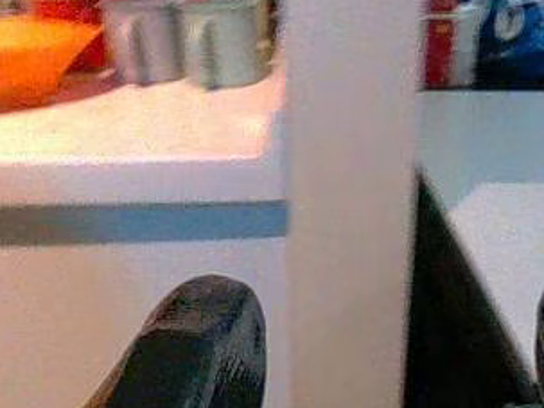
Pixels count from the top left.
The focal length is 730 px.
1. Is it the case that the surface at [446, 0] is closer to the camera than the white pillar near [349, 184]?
no
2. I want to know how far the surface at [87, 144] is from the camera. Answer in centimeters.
~56.6 centimeters
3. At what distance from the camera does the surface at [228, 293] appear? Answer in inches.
~3.7 inches
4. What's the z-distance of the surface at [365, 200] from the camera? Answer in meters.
~0.534 meters
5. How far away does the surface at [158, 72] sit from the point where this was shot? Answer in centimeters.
~76.0 centimeters
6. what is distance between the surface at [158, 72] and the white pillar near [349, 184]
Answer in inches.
~12.2 inches
